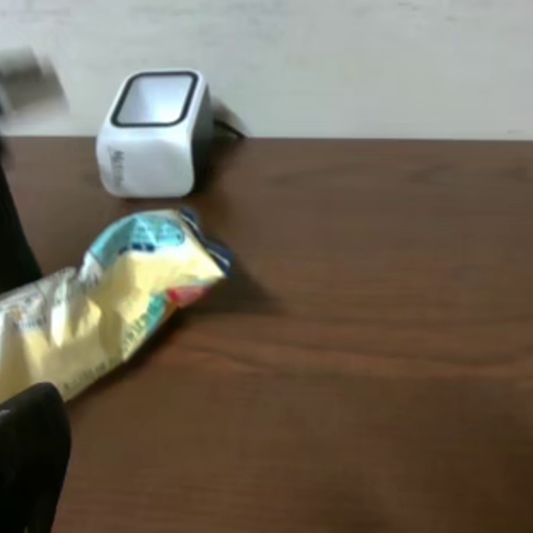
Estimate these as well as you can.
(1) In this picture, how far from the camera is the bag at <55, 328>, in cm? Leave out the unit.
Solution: 29.3
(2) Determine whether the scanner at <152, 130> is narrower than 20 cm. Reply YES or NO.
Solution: YES
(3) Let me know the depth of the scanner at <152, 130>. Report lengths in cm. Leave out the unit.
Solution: 48.5
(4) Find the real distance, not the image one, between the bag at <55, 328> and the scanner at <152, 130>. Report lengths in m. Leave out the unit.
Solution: 0.236
